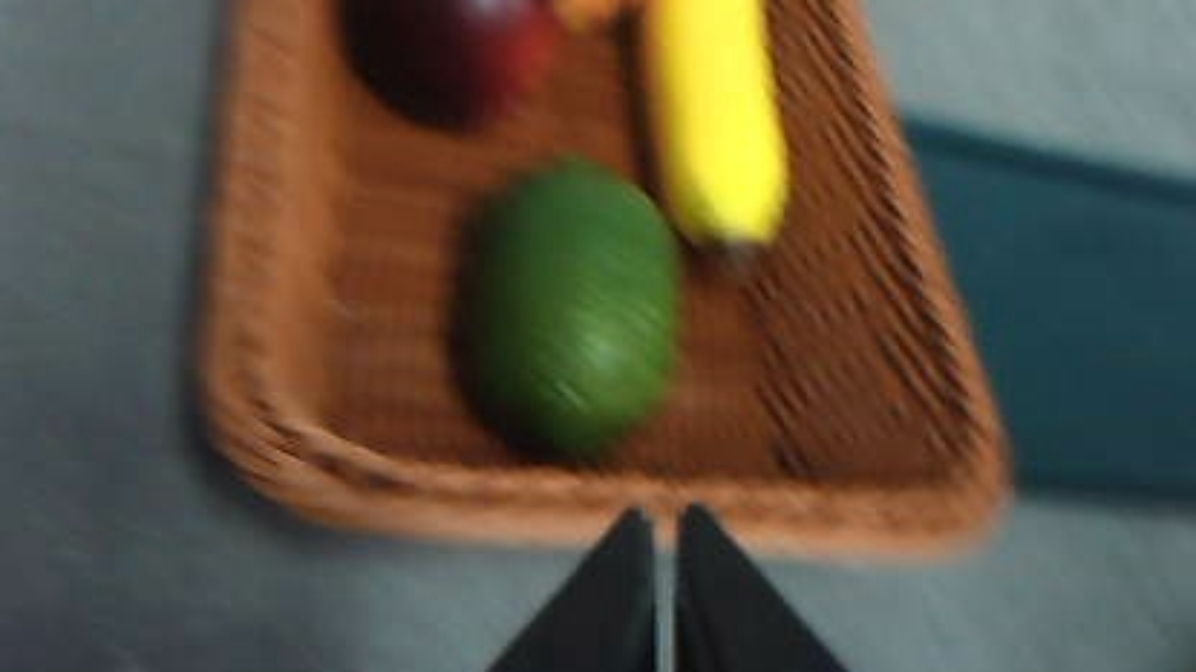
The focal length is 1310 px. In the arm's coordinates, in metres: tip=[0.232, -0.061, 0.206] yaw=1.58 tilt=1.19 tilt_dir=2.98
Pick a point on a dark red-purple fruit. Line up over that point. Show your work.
Dark red-purple fruit: at (448, 4)
Spot straight below the gripper: below the picture
Gap right in the picture ~ -0.018 m
Gap up in the picture ~ 0.231 m
Picture right, in the arm's axes = (cos(yaw), sin(yaw)) = (cos(1.58), sin(1.58)) = (-0.009, 1.000)
Picture up, in the arm's axes = (-sin(yaw), cos(yaw)) = (-1.000, -0.009)
Move = gap right * picture right + gap up * picture up = -0.018 * (-0.009, 1.000) + 0.231 * (-1.000, -0.009) = (-0.231, -0.020) m
Target = tip + move = (0.232, -0.061) + (-0.231, -0.020) = (0.001, -0.081) m
Distance to move = sqrt((-0.231)**2 + (-0.020)**2) = 0.232 m
Lined up already (within 0.02 m)? 0.232 >= 0.02, so no
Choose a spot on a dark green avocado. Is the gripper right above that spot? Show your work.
Dark green avocado: at (566, 307)
Spot straight below the gripper: below the picture
Gap right in the picture ~ 0.024 m
Gap up in the picture ~ 0.144 m
Picture right, in the arm's axes = (cos(yaw), sin(yaw)) = (cos(1.58), sin(1.58)) = (-0.009, 1.000)
Picture up, in the arm's axes = (-sin(yaw), cos(yaw)) = (-1.000, -0.009)
Move = gap right * picture right + gap up * picture up = 0.024 * (-0.009, 1.000) + 0.144 * (-1.000, -0.009) = (-0.144, 0.023) m
Target = tip + move = (0.232, -0.061) + (-0.144, 0.023) = (0.088, -0.038) m
Distance to move = sqrt((-0.144)**2 + 0.023**2) = 0.146 m
Lined up (within 0.02 m)? 0.146 >= 0.02, so no
